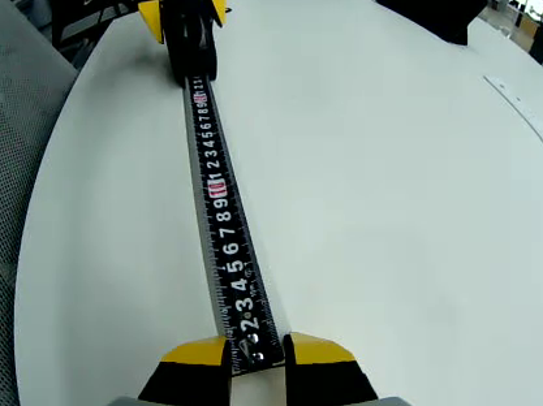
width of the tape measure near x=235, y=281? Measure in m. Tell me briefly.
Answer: The breadth of the tape measure near x=235, y=281 is about 0.026 m.
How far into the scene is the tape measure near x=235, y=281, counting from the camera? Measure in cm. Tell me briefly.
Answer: The distance from the camera to the tape measure near x=235, y=281 is 13.1 cm.
